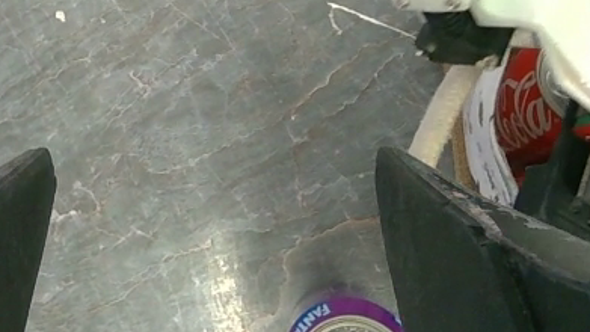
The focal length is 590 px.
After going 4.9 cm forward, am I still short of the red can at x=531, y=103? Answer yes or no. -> yes
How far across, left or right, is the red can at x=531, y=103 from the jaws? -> Roughly 6.0 in to the right.
